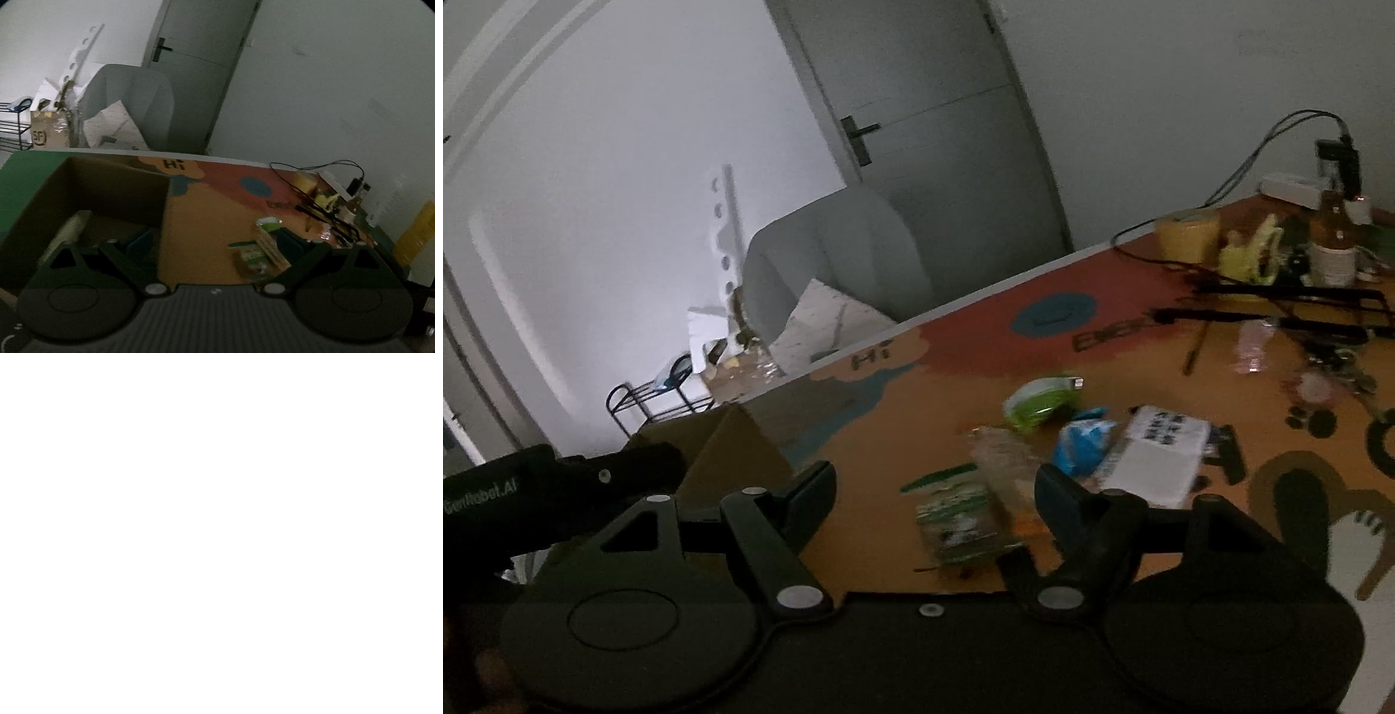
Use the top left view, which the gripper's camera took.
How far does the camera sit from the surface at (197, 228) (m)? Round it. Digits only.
0.34
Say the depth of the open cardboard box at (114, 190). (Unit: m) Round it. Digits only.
0.25
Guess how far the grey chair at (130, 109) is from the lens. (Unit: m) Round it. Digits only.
0.91
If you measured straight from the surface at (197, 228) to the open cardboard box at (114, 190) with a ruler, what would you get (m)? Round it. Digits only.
0.15
